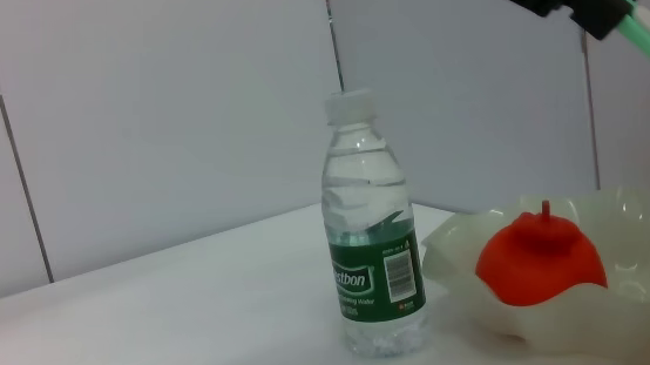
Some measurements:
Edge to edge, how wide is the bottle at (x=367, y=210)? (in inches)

Roughly 2.2 inches.

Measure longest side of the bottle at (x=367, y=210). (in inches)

Roughly 6.8 inches at its longest.

